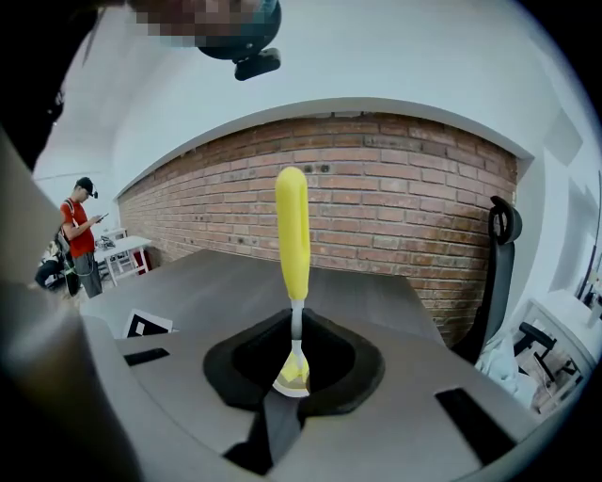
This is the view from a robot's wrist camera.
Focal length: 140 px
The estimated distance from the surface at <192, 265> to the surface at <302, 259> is 79.3 centimetres.
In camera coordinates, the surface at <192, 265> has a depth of 63.0 centimetres.
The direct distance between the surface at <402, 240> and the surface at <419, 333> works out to 37.2 centimetres.
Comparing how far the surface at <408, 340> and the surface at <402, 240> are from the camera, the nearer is the surface at <408, 340>.
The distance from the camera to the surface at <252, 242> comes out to 74.6 centimetres.
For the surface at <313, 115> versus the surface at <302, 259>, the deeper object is the surface at <313, 115>.
